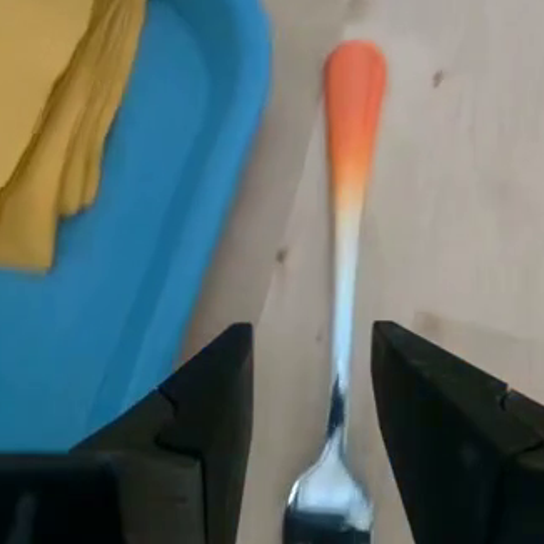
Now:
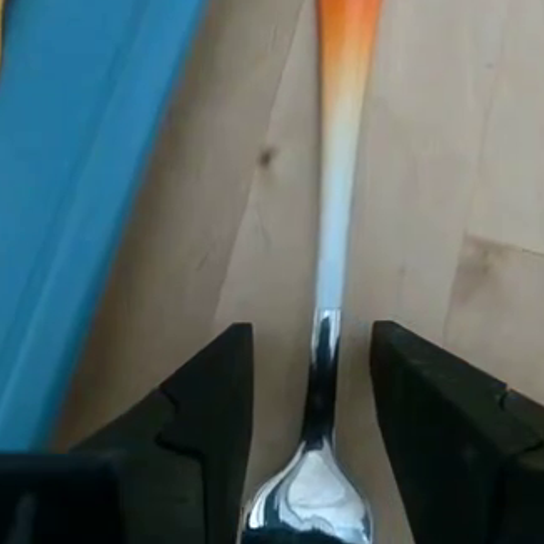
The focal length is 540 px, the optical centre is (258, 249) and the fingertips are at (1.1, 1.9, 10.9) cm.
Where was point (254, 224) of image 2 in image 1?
[274, 299]
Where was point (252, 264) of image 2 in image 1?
[273, 326]
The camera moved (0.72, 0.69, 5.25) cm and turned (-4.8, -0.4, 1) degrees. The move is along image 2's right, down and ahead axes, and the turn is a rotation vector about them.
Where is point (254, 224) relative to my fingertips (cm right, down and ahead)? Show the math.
In image 1: (274, 299)
Lens distortion: small
Corrected for the turn = (274, 299) rotated by (4.8, 0.4, -1) degrees = (278, 253)
Parallax in y = 253 − 224 = 29 px
Pixels from centre = 253 − 249 = 4 px
Depth = (focal length × move down − pixels from centre × move ahead) / parallax = (540 × 0.69 − 4 × 5.25) / 29 = (372.6 − 21) / 29 = 351.6 / 29 = 12.1 cm
Right of the camera = (x − centre x) × depth / focal length = (254 − 258) × 12.1 / 540 = -0.1 cm
Down from the camera = (y − centre y) × depth / focal length = (224 − 249) × 12.1 / 540 = -0.6 cm
From the fingertips = (right, down, depth) − fingertips = (-0.1, -0.6, 12.1) − (1.1, 1.9, 10.9) = (-1.2, -2.5, 1.2) cm
If I closed now, would that point be between the fingertips? no
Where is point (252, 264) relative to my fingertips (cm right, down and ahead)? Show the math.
In image 1: (273, 326)
Lens distortion: small
Corrected for the turn = (273, 326) rotated by (4.8, 0.4, -1) degrees = (278, 280)
Parallax in x = 278 − 252 = 26 px
Pixels from centre = 278 − 258 = 20 px
Depth = (focal length × move right − pixels from centre × move ahead) / parallax = (540 × 0.72 − 20 × 5.25) / 26 = (388.8 − 105) / 26 = 283.8 / 26 = 10.9 cm
Right of the camera = (x − centre x) × depth / focal length = (252 − 258) × 10.9 / 540 = -0.1 cm
Down from the camera = (y − centre y) × depth / focal length = (264 − 249) × 10.9 / 540 = 0.3 cm
From the fingertips = (right, down, depth) − fingertips = (-0.1, 0.3, 10.9) − (1.1, 1.9, 10.9) = (-1.2, -1.6, 0.0) cm
If I closed now, would that point be between the fingertips? maybe
